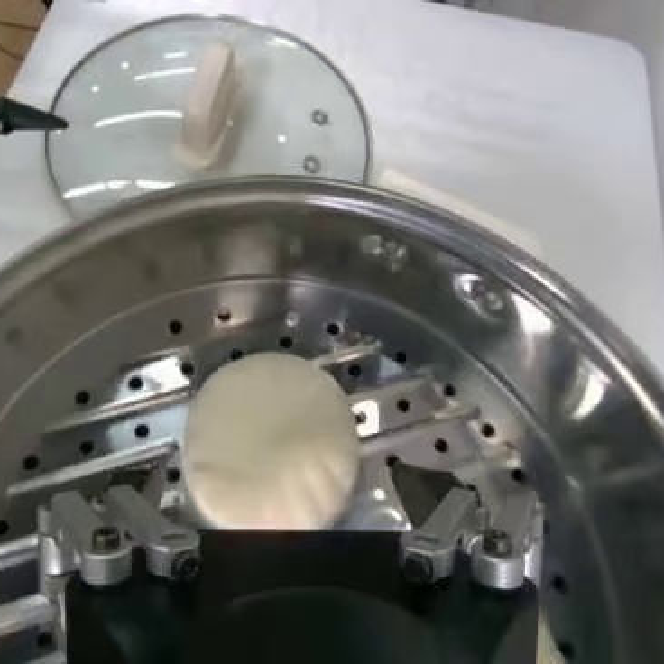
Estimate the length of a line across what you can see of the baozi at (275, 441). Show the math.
Real size: about 7.3 cm
Endpoints: (183, 441), (359, 441)
Size in the image = 359 - 183 = 176 px
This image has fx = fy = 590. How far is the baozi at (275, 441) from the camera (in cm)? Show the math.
Depth = focal length * real size / size in the image = 590 * 7.3 / 176 = 24.5 cm
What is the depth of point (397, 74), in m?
0.57
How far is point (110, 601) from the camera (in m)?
0.14
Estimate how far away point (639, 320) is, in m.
0.48
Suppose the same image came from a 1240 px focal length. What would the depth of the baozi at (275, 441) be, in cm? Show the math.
Depth = focal length * real size / size in the image = 1240 * 7.3 / 176 = 51.4 cm
